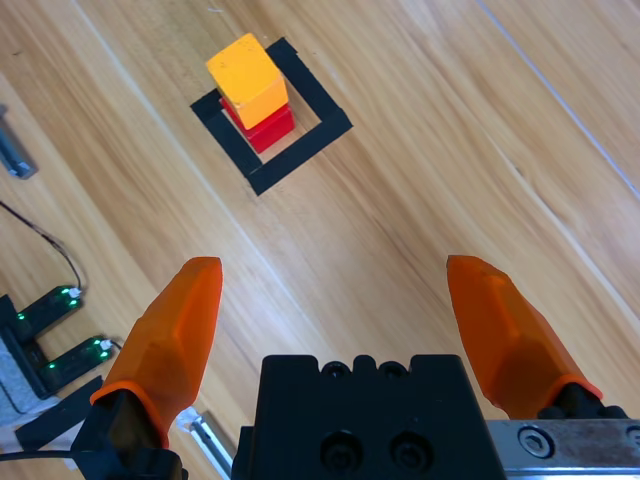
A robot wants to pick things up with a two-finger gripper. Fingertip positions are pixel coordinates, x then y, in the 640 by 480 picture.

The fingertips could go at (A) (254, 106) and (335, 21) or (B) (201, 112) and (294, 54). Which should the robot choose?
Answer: B

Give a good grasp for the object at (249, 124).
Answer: [[220, 116], [288, 70]]

